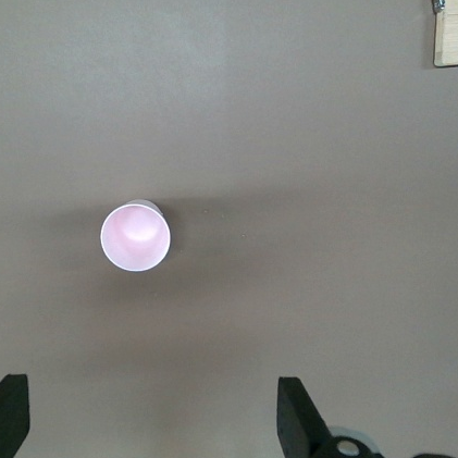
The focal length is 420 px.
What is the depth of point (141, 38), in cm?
49.1
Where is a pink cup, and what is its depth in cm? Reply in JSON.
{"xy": [136, 235], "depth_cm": 53.4}
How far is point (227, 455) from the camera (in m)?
0.633
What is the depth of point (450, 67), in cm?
50.9
